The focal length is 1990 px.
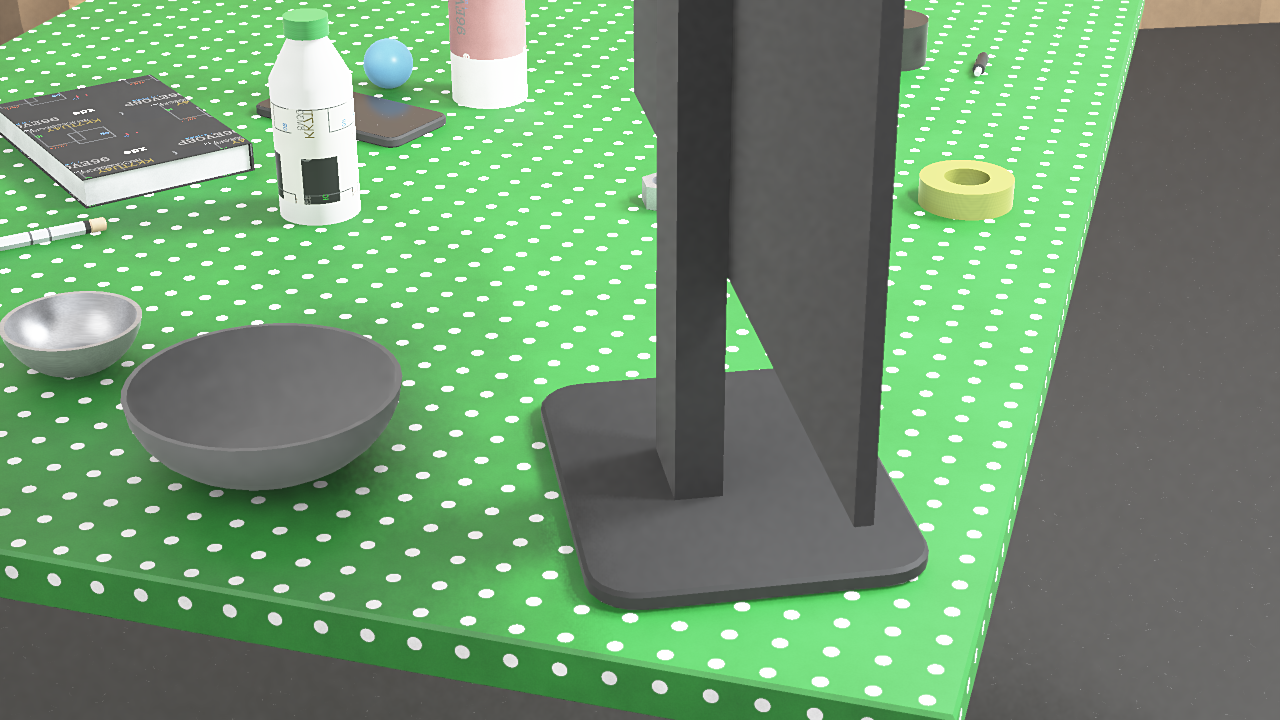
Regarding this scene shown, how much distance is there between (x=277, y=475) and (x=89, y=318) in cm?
25.6

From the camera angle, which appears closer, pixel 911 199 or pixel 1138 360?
pixel 911 199

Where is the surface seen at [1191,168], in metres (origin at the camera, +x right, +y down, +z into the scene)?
(1.115, -0.387, 4.021)

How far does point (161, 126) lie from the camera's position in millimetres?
1469

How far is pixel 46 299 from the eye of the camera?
1.19 metres

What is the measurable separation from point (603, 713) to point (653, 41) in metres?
1.42

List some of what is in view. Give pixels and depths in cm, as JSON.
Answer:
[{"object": "ball", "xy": [388, 63], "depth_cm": 158.4}, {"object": "plug", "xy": [980, 64], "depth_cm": 163.2}]

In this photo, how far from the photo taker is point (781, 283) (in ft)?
2.79

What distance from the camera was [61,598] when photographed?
0.99m

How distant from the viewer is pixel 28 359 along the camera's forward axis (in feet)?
3.71

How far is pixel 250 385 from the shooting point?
43.75 inches

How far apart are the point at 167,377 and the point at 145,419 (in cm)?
3.7

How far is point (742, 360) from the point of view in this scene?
1173mm

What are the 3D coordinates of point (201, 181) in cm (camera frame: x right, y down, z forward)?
(-31.5, -12.8, 142.7)

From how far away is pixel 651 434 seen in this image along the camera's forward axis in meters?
1.07

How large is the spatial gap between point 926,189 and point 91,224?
0.57 metres

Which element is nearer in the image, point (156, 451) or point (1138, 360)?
point (156, 451)

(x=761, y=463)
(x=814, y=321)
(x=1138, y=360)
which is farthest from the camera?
(x=1138, y=360)
